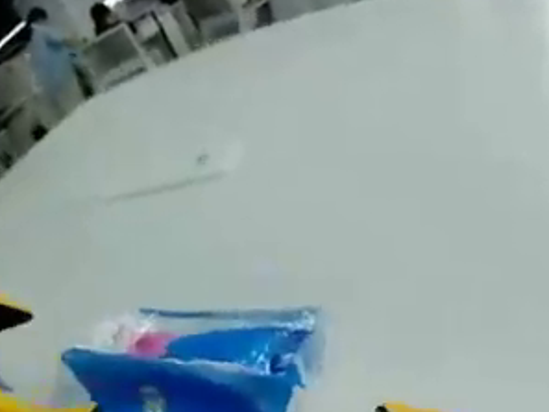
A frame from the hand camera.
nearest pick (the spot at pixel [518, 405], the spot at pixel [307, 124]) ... the spot at pixel [518, 405]
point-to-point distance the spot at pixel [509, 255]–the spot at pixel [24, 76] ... 530 cm
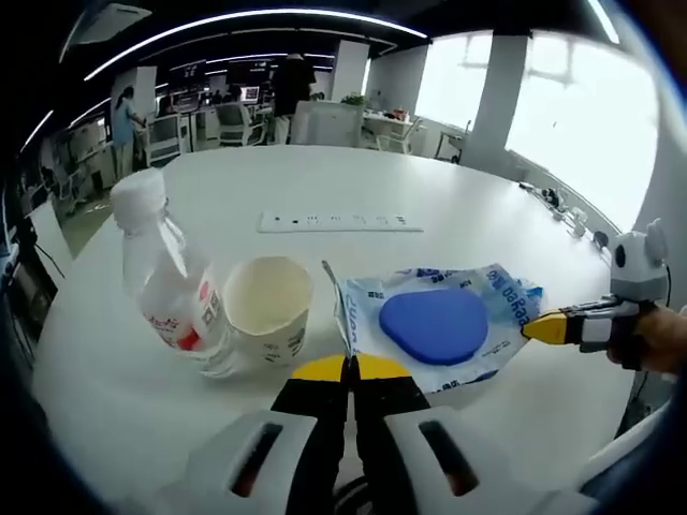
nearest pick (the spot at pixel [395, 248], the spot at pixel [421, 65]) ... the spot at pixel [395, 248]
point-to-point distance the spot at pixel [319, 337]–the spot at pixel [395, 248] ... 20 cm
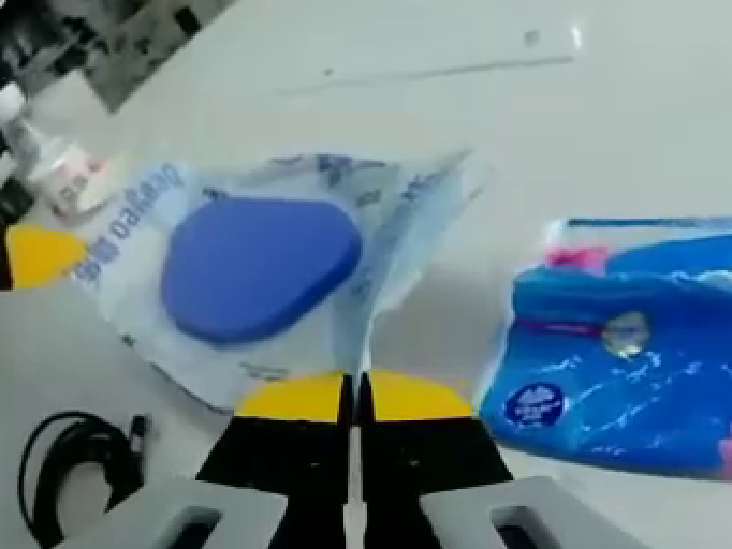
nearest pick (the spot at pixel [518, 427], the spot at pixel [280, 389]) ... the spot at pixel [280, 389]
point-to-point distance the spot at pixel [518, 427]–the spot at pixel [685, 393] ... 6 cm
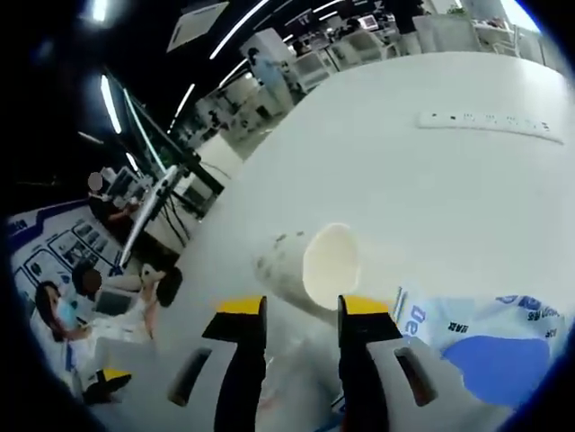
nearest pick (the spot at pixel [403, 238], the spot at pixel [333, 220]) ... the spot at pixel [403, 238]
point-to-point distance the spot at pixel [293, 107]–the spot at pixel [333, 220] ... 358 cm
